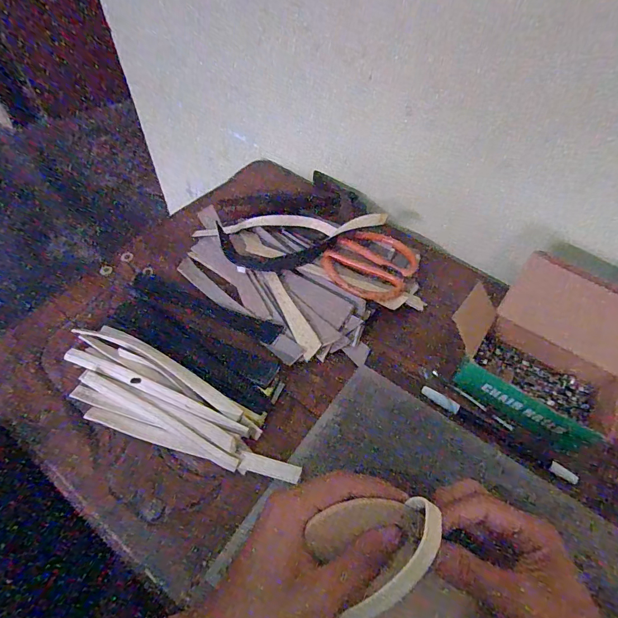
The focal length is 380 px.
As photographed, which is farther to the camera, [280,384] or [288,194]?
[288,194]

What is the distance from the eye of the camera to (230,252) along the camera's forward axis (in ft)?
1.393

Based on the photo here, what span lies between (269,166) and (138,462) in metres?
0.440

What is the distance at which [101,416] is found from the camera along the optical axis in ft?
1.100

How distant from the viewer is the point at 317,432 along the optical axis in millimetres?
330

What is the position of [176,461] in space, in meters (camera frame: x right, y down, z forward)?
(-0.113, 0.130, 0.325)

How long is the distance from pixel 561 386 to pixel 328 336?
0.231m

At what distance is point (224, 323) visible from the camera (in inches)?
15.53

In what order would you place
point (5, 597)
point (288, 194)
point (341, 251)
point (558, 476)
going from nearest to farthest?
point (5, 597)
point (558, 476)
point (341, 251)
point (288, 194)

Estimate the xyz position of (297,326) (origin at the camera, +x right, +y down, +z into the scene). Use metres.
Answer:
(-0.012, 0.017, 0.389)

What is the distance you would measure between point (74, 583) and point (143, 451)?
9.6 cm

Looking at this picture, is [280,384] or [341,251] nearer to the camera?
[280,384]

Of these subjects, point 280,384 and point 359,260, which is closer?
point 280,384

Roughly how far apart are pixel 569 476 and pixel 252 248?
37.5 centimetres

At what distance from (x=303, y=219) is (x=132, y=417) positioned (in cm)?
27.3

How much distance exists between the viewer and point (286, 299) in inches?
15.89

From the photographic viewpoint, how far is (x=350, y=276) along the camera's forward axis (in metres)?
0.422

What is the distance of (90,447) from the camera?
32.2 centimetres

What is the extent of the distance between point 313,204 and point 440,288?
0.653 ft

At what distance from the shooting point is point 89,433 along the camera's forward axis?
327mm

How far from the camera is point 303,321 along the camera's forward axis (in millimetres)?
390

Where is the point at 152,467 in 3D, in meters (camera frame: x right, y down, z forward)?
(-0.132, 0.134, 0.322)

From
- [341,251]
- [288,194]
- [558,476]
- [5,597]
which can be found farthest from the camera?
[288,194]
